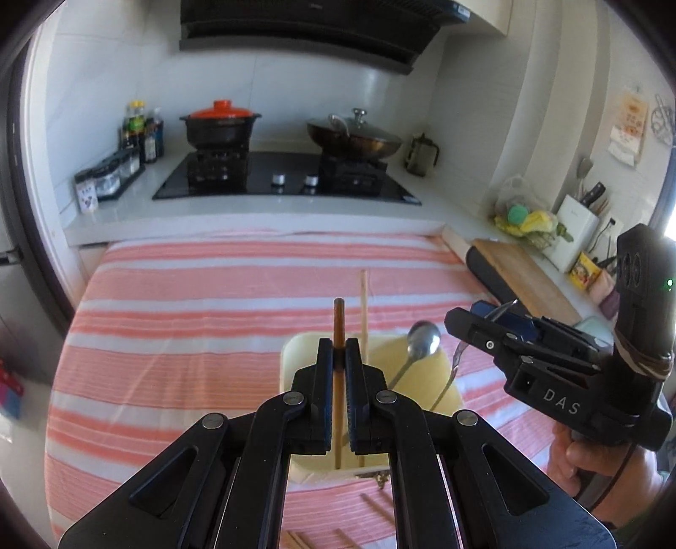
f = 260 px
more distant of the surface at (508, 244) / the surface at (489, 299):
surface at (508, 244)
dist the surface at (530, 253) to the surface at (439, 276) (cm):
43.1
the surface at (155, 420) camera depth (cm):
22.5
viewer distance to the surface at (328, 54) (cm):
71.5
